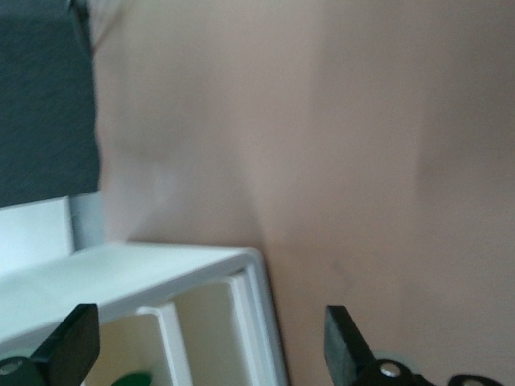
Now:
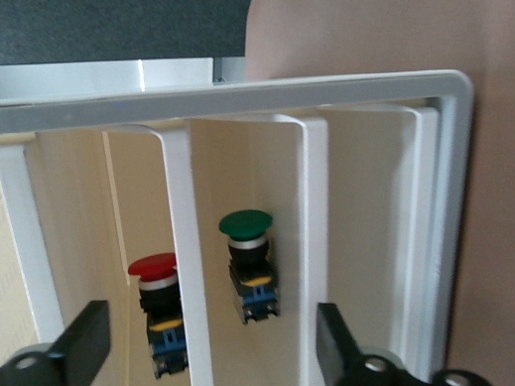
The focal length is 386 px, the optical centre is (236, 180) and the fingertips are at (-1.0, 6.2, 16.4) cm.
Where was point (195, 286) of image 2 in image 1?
out of view
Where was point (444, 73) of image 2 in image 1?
[241, 252]
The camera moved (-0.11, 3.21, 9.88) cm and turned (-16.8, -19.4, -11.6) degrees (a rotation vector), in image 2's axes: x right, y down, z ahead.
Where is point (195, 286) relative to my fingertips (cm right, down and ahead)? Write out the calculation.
Same point in image 1: out of view, so can't triangulate
Estimated depth ~ 18.7 cm
Right of the camera = (x - centre x) * depth / focal length = (195 - 236) * 18.7 / 386 = -2.0 cm
Down from the camera = (y - centre y) * depth / focal length = (286 - 180) * 18.7 / 386 = 5.1 cm
From the fingertips = (right, down, depth) - fingertips = (-2.0, 5.1, 18.7) - (-1.0, 6.2, 16.4) = (-1.0, -1.1, 2.3) cm
Between the fingers? no
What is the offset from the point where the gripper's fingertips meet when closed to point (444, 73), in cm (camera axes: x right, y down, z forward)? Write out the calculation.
Same point in image 1: (241, 252)
Lens distortion: small
Without the rotation = (241, 252) rotated by (16.8, 19.4, 11.6) degrees = (373, 152)
Shift in y = 152 - 73 = 79 px
Pixels from centre = 152 - 180 = -28 px
Depth = (focal length * move down - pixels from centre * move ahead) / shift = (386 * 3.21 - (-28) * 9.88) / 79 = (1239.06 - (-276.64)) / 79 = 1515.7 / 79 = 19.2 cm
Right of the camera = (x - centre x) * depth / focal length = (444 - 236) * 19.2 / 386 = 10.3 cm
Down from the camera = (y - centre y) * depth / focal length = (73 - 180) * 19.2 / 386 = -5.3 cm
From the fingertips = (right, down, depth) - fingertips = (10.3, -5.3, 19.2) - (-1.0, 6.2, 16.4) = (11.3, -11.5, 2.8) cm
Between the fingers? no
